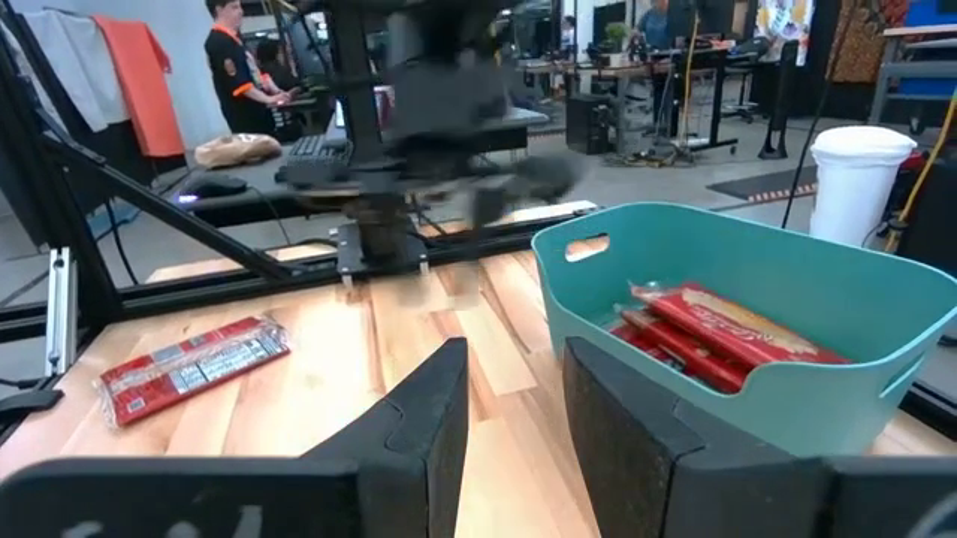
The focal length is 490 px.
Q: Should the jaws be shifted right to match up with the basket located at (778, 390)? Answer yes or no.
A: Yes
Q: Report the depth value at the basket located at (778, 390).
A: 266 mm
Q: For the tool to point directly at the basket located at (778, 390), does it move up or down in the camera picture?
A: Down
